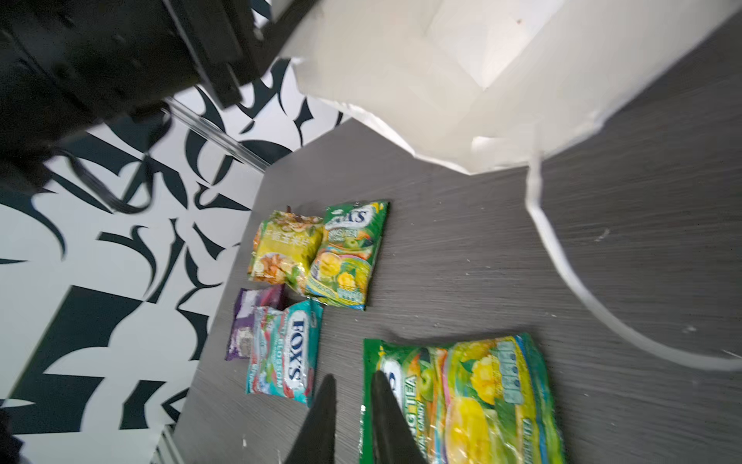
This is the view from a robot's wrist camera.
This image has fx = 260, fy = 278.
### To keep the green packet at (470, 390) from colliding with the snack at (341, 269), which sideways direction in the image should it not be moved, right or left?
left

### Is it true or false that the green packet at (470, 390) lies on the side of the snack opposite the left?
true

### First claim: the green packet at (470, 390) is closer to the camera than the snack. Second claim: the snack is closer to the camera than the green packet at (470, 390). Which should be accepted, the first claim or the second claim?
the first claim

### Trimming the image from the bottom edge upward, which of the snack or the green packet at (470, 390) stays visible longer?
the snack

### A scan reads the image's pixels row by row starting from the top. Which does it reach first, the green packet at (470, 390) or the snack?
the snack

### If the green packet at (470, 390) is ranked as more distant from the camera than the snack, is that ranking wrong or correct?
wrong

